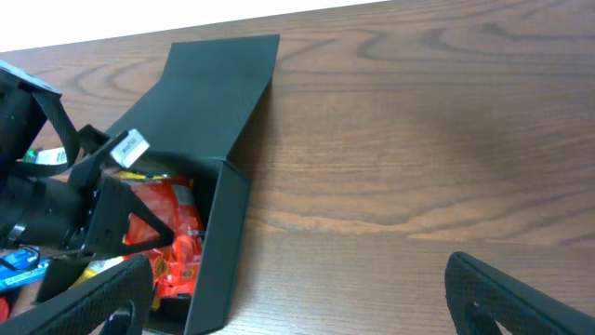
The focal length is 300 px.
Input: Tell me the sideways offset of the lid at [189, 115] relative to the end effector. I need it in cm.
Output: 14.2 centimetres left, roughly.
Input: Along the tool's pointing axis, how far past the tip is the lid at [189, 115]? I need it in cm.
Output: Looks like 31.9 centimetres.
